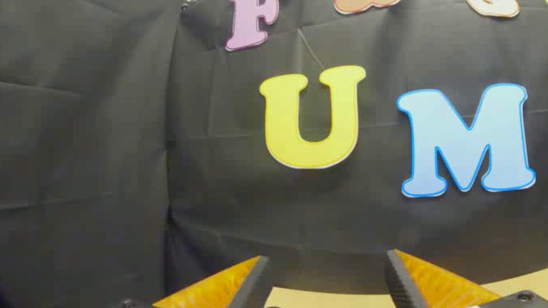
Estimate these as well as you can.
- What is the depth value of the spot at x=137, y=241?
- 97.4 cm
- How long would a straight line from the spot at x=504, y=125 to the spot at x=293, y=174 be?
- 69.2 cm
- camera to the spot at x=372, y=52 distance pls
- 76.0 cm
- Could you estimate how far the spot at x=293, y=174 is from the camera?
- 84.3 cm
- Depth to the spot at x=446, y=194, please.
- 59.5 cm
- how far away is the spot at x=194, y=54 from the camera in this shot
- 117.1 cm
